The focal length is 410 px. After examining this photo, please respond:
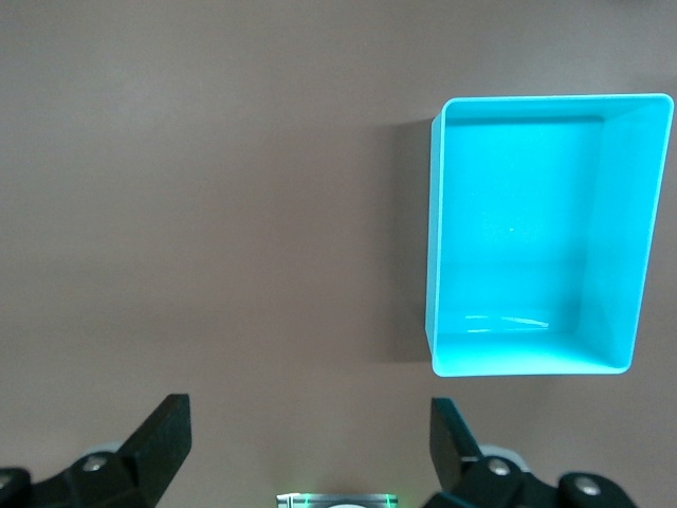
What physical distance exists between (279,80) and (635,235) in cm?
46.7

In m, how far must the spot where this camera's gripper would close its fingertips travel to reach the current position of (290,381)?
0.474

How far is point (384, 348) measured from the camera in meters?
0.600

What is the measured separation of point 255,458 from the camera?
0.650 meters

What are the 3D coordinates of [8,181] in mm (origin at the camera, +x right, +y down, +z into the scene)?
(-448, -100, 547)

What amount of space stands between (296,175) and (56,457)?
599 millimetres

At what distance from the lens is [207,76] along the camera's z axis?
0.513 m

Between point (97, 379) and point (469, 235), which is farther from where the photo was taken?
point (97, 379)

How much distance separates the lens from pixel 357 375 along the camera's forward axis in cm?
61.2

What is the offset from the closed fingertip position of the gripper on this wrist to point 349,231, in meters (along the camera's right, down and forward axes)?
(0.022, -0.093, 0.395)

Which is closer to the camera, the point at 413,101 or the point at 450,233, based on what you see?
the point at 413,101

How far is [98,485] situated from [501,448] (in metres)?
0.671

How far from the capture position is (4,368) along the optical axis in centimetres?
61.5

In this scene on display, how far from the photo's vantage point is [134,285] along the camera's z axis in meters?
0.581

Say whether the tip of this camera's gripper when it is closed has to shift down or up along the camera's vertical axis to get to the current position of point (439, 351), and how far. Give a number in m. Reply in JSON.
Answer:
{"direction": "down", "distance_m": 0.069}

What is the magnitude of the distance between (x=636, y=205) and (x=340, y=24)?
413 mm

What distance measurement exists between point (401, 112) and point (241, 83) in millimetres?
206

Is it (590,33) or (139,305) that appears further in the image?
(139,305)

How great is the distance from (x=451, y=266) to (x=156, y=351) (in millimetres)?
449

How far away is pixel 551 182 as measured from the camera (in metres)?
0.539

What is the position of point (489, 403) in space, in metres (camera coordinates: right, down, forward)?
(0.226, 0.226, 0.620)

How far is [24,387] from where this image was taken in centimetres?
62.2

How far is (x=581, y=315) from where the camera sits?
1.903 ft

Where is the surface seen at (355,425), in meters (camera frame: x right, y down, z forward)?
(0.023, 0.264, 0.633)

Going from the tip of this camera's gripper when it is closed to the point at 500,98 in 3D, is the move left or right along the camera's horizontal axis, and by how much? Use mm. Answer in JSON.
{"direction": "right", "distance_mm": 179}
